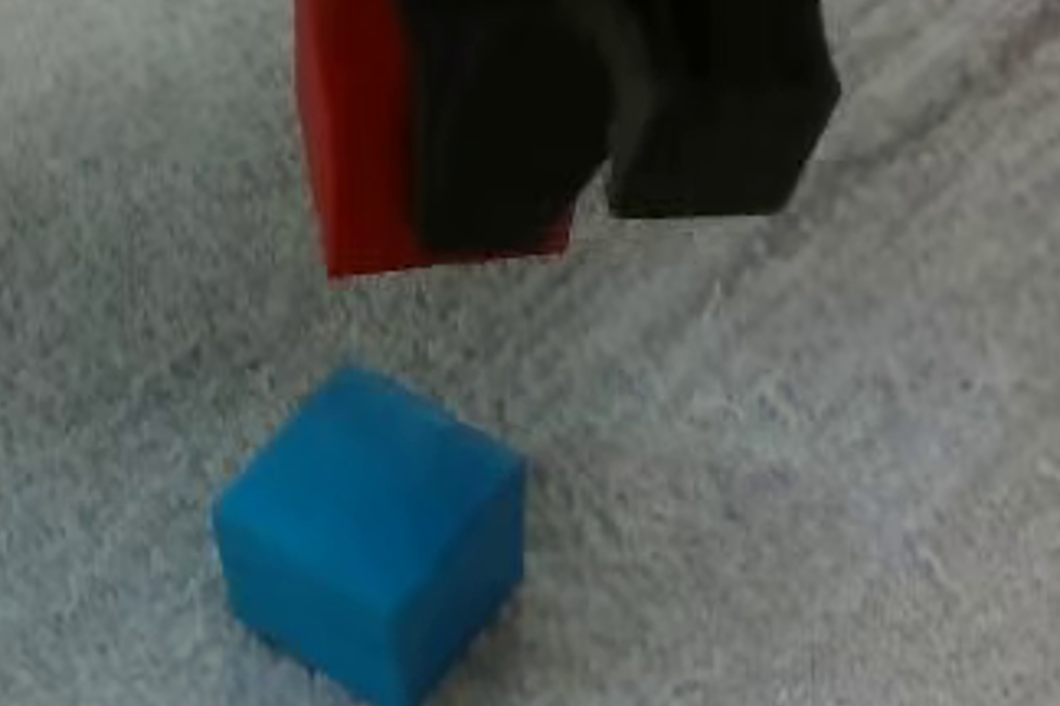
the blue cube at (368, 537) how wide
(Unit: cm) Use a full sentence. From the image, the width of the blue cube at (368, 537) is estimated at 5.5 cm.
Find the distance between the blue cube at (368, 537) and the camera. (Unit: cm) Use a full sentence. The blue cube at (368, 537) lies at roughly 35.0 cm from the camera.
